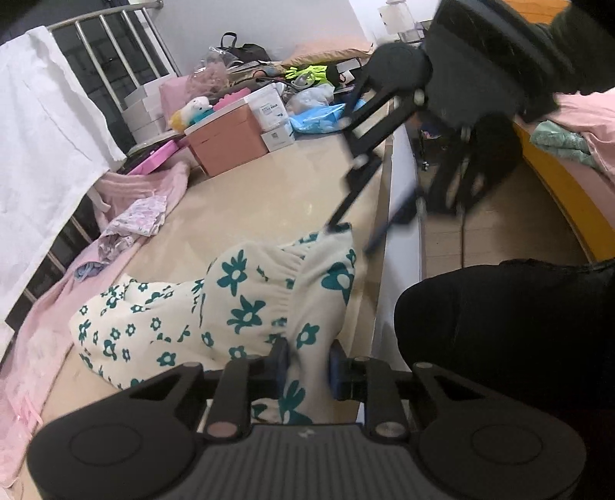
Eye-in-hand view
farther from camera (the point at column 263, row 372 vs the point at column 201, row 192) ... the point at column 201, row 192
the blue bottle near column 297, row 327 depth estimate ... not in view
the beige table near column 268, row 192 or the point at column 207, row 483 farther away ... the beige table near column 268, row 192
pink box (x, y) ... column 226, row 142
